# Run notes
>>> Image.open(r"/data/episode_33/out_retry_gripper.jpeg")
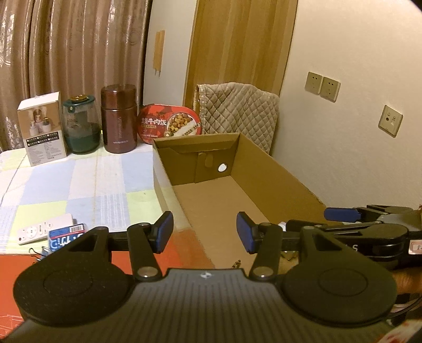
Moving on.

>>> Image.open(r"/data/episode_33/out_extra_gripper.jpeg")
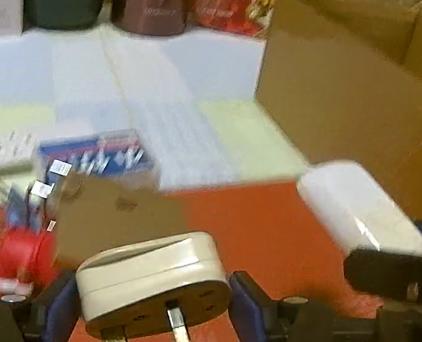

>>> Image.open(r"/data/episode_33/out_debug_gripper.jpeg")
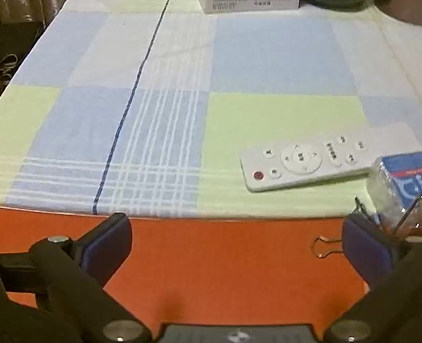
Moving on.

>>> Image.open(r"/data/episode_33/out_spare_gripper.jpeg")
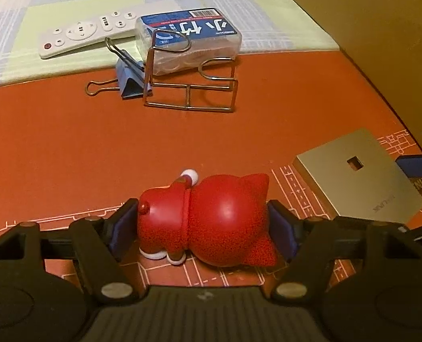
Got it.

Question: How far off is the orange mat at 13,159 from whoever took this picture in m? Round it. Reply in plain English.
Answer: Along the camera's viewing axis, the orange mat at 13,159 is 0.17 m out.

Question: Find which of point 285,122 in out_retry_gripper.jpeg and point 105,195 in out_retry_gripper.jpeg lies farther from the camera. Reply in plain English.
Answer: Given point 285,122 in out_retry_gripper.jpeg and point 105,195 in out_retry_gripper.jpeg, the farther one from the lens is point 285,122 in out_retry_gripper.jpeg.

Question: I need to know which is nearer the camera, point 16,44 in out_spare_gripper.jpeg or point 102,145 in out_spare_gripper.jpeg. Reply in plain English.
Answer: Of point 16,44 in out_spare_gripper.jpeg and point 102,145 in out_spare_gripper.jpeg, the camera is closer to point 102,145 in out_spare_gripper.jpeg.

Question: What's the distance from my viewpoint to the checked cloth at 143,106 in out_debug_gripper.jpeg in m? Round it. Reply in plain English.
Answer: The camera depth at the checked cloth at 143,106 in out_debug_gripper.jpeg is 0.35 m.

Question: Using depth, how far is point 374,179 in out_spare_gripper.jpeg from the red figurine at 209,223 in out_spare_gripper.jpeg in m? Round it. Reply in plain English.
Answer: The vector from point 374,179 in out_spare_gripper.jpeg to the red figurine at 209,223 in out_spare_gripper.jpeg has a length of 0.14 m.

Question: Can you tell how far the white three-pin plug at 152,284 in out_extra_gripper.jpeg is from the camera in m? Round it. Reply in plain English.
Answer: From where the picture was taken, the white three-pin plug at 152,284 in out_extra_gripper.jpeg is about 0.13 m away.

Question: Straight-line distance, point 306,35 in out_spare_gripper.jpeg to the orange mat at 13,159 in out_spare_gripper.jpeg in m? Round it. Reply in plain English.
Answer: The direct distance between point 306,35 in out_spare_gripper.jpeg and the orange mat at 13,159 in out_spare_gripper.jpeg works out to 0.33 m.

